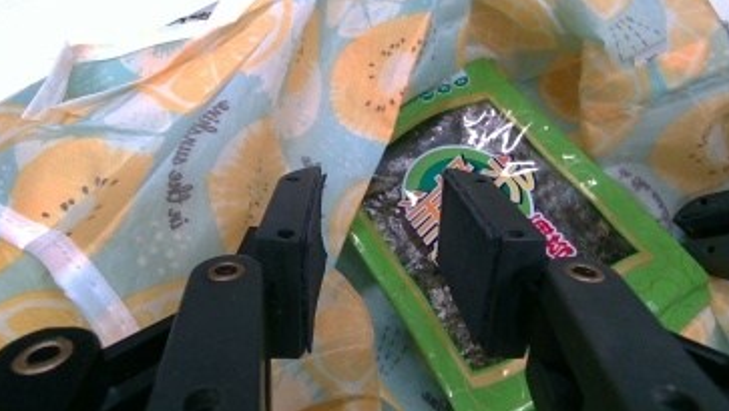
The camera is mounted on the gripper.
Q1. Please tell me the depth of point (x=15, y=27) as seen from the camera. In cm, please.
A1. 22.0 cm.

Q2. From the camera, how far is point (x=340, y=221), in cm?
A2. 13.9 cm.

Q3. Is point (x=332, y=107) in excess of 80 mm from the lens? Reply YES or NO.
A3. YES.

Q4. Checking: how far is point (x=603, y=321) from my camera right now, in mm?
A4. 63 mm.

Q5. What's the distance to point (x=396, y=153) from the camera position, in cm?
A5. 17.3 cm.

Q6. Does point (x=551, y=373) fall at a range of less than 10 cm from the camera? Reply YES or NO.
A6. YES.

